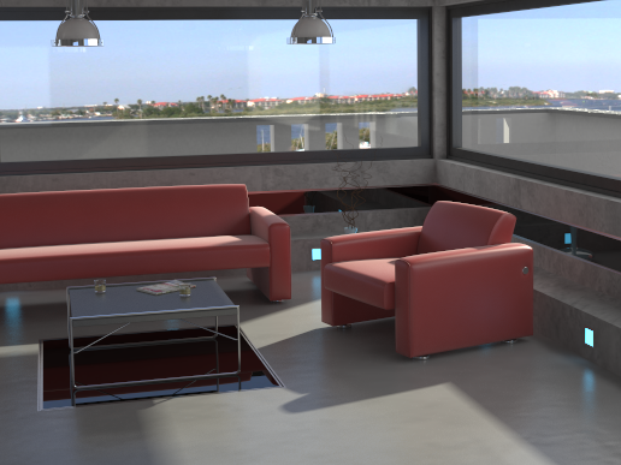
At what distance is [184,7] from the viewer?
31.9ft

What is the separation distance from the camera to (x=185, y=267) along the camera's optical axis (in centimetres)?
829

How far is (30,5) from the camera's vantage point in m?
9.34

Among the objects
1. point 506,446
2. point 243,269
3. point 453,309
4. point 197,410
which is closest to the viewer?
point 506,446

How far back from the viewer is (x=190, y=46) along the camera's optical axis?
9.87 m

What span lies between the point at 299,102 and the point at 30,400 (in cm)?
474

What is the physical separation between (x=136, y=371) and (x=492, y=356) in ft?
7.53

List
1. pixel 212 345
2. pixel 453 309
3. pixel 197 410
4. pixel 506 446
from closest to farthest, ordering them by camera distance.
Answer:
1. pixel 506 446
2. pixel 197 410
3. pixel 453 309
4. pixel 212 345

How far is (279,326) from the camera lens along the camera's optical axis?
312 inches

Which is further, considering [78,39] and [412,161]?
[412,161]

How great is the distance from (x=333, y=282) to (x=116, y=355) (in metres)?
1.55

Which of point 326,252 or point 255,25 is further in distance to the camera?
point 255,25

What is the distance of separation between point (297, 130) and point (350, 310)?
294 centimetres

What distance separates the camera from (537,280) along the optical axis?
25.8ft

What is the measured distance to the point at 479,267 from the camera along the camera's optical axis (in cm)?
702

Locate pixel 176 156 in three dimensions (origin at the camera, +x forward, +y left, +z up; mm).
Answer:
(9936, 1248, 708)

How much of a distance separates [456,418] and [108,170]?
502 cm

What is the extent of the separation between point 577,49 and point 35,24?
15.6 ft

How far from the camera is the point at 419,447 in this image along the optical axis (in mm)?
5402

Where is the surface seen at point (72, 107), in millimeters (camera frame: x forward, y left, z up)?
(9697, 2159, 1140)

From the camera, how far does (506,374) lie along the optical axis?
660 centimetres

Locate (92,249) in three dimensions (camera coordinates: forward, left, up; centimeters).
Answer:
(827, 168, -13)

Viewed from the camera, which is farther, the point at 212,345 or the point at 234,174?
the point at 234,174
